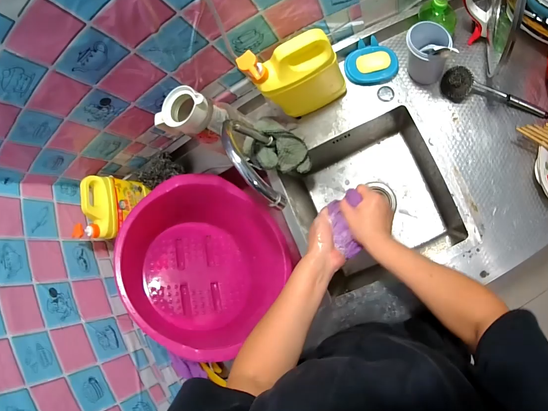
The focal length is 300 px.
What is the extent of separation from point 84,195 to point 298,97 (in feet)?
1.715

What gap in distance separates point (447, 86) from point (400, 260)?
385mm

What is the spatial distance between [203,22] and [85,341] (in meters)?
0.673

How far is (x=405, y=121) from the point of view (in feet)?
2.062

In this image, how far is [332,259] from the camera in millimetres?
476

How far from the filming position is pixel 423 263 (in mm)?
404

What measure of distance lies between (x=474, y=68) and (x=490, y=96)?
2.99 inches

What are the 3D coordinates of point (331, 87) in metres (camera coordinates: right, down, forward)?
(0.116, -0.244, 0.588)

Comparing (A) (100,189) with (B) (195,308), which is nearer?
(A) (100,189)

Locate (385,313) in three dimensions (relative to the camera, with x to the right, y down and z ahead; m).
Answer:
(0.226, 0.230, 0.578)

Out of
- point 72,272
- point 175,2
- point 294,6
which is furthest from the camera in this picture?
point 72,272

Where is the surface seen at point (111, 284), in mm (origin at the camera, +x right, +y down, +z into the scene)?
(-414, 202, 672)

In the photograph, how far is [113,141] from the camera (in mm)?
618

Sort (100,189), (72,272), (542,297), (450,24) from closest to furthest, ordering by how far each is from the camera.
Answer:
(450,24)
(72,272)
(100,189)
(542,297)

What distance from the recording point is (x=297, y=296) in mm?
435

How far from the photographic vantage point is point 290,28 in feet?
1.640

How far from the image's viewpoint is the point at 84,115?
1.574 feet

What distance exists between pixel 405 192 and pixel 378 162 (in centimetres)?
10.8

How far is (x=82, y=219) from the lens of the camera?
69.8 cm

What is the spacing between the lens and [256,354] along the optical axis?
0.382 metres

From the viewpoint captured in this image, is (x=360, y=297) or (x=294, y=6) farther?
(x=360, y=297)

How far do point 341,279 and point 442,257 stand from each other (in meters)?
0.276

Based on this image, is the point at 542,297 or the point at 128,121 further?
the point at 542,297
